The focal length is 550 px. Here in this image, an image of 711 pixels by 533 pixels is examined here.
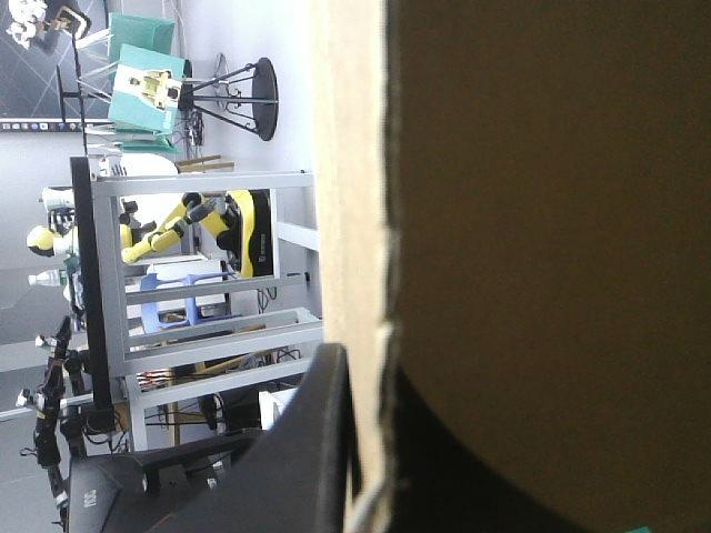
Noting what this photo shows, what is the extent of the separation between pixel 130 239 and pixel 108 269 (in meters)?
2.052

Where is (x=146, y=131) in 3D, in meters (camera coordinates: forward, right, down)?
(3.609, -1.338, -0.705)

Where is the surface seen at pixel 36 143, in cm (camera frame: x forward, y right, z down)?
(429.0, -243.3, -73.9)

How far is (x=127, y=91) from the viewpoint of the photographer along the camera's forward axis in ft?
11.208

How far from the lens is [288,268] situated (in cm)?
322.7

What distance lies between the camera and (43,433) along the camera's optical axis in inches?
81.70

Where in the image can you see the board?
(533, 222)

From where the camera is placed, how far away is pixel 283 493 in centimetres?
6.6

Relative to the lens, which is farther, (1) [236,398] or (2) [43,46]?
(2) [43,46]

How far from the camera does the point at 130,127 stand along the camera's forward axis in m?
3.524

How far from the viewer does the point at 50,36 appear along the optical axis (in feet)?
14.221

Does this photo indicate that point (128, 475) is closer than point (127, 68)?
Yes

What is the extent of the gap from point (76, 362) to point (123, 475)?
0.726 metres

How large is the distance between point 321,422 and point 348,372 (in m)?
0.021

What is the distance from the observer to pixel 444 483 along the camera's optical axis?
6.8 centimetres

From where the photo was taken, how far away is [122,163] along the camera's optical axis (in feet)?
11.910

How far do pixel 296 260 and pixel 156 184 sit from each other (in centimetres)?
136.9

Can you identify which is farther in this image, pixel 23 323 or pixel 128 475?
pixel 23 323
